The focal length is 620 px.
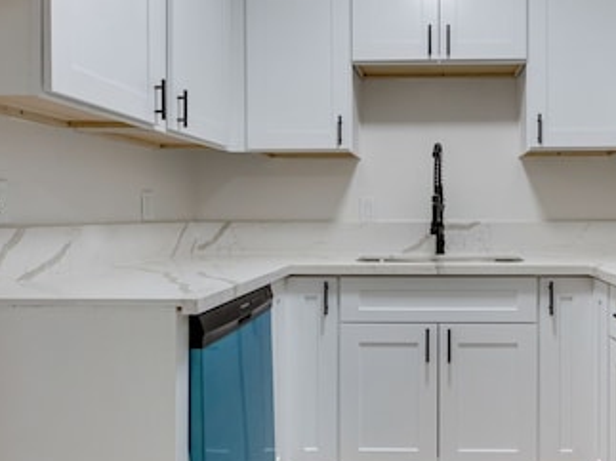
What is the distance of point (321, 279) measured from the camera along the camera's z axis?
2.43 metres

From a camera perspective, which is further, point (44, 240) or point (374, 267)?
point (374, 267)

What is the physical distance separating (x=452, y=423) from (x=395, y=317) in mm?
463

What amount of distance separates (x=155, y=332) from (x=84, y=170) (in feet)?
2.91

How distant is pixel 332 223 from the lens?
2983 millimetres

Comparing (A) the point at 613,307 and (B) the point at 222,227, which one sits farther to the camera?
(B) the point at 222,227

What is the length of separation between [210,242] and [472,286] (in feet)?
4.31

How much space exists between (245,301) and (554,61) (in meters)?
1.62

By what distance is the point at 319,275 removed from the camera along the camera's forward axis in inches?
95.4

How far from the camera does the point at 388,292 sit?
237 centimetres

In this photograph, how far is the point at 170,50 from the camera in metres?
2.11

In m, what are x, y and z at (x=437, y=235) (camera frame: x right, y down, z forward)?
(0.60, 0.02, 2.79)

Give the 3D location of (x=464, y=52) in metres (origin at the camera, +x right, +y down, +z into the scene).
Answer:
(0.66, -0.75, 2.52)

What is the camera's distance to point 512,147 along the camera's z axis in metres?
2.81

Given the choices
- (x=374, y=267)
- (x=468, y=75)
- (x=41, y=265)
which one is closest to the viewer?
(x=41, y=265)

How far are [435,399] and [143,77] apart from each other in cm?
151

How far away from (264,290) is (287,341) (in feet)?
1.40

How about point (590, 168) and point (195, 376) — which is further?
point (590, 168)

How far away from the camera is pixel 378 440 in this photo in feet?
7.78

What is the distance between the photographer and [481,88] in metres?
2.83

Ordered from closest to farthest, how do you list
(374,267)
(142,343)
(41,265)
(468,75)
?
(142,343) → (41,265) → (374,267) → (468,75)

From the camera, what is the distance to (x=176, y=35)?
2.16 metres

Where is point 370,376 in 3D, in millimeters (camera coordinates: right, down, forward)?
(251, 562, 2379)
